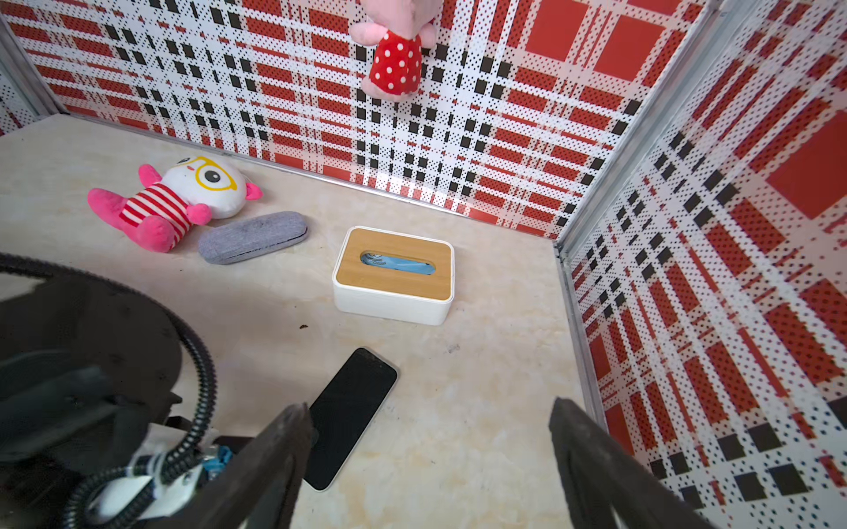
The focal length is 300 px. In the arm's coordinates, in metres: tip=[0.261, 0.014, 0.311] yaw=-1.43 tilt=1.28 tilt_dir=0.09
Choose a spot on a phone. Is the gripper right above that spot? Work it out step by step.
Phone: at (345, 406)
Spot straight below the gripper: below the picture
Error right in the picture ≈ -0.049 m
Error up in the picture ≈ 0.116 m
Picture right, in the arm's axes = (cos(yaw), sin(yaw)) = (cos(-1.43), sin(-1.43)) = (0.140, -0.990)
Picture up, in the arm's axes = (-sin(yaw), cos(yaw)) = (0.990, 0.140)
Move = error right × picture right + error up × picture up = -0.049 × (0.140, -0.990) + 0.116 × (0.990, 0.140) = (0.108, 0.065) m
Goal = tip + move = (0.261, 0.014) + (0.108, 0.065) = (0.369, 0.079) m
Distance to move = √(0.108² + 0.065²) = 0.126 m
Lined up (within 0.02 m)? 0.126 ≥ 0.02, so no
